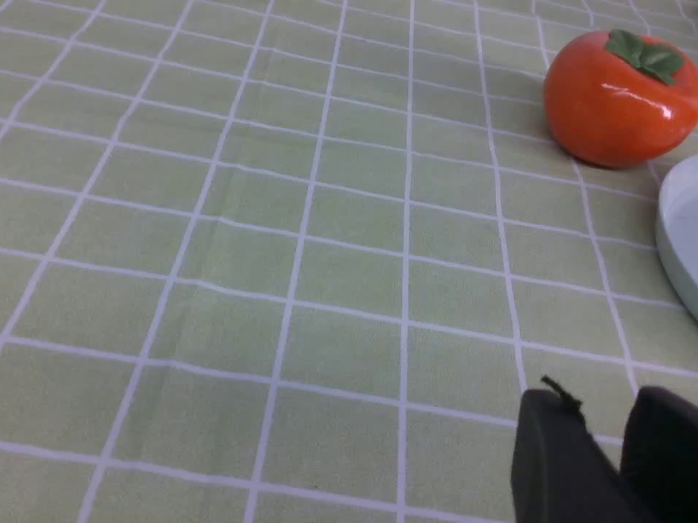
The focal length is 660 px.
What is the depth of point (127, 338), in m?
0.22
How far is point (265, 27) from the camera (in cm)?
39.1
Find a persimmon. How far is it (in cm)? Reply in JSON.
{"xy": [624, 82], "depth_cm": 31.2}
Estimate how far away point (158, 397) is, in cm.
20.8
